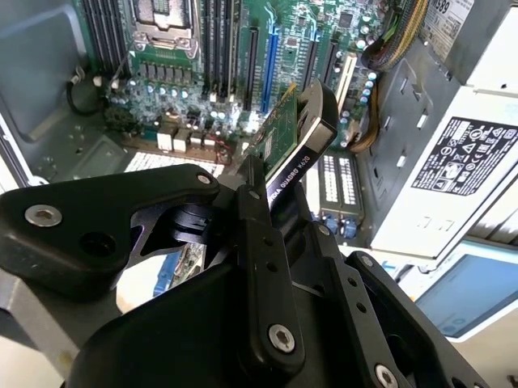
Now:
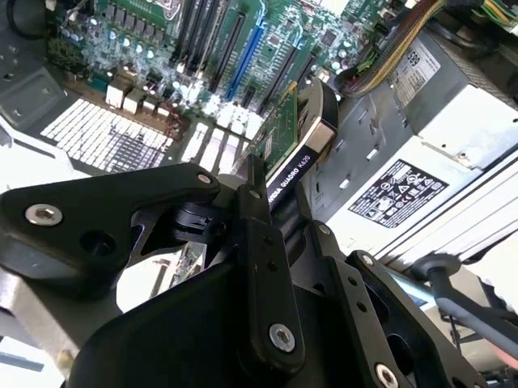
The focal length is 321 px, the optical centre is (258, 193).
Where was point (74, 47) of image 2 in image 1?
[124, 109]
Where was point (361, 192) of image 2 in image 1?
[420, 165]
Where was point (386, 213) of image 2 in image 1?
[458, 180]
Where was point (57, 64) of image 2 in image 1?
[115, 128]
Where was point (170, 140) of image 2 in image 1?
[221, 166]
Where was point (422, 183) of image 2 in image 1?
[491, 135]
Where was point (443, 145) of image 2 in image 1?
[503, 86]
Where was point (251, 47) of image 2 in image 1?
[271, 56]
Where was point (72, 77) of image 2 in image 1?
[128, 135]
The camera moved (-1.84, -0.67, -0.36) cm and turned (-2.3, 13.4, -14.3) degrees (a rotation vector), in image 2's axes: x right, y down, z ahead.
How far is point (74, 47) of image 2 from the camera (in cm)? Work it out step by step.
Match in image 1: (124, 109)
Lens distortion: small
With the camera's turn undone = (124, 109) rotated by (2.3, -13.4, 14.3) degrees = (55, 38)
Disparity in x = 55 - 74 = -19 px
Pixels from centre = 55 - 258 = -203 px
Depth = (focal length * move right - pixels from centre * move ahead) / disparity = (321 * (-1.84) - (-203) * (-0.36)) / (-19) = (-590.64 - 73.08) / (-19) = -663.72 / (-19) = 34.9 cm
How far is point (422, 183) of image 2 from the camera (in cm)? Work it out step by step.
Match in image 1: (491, 135)
Lens distortion: small
With the camera's turn undone = (491, 135) rotated by (2.3, -13.4, 14.3) degrees = (400, 174)
Disparity in x = 400 - 422 = -22 px
Pixels from centre = 400 - 258 = 142 px
Depth = (focal length * move right - pixels from centre * move ahead) / disparity = (321 * (-1.84) - 142 * (-0.36)) / (-22) = (-590.64 - (-51.12)) / (-22) = -539.52 / (-22) = 24.5 cm
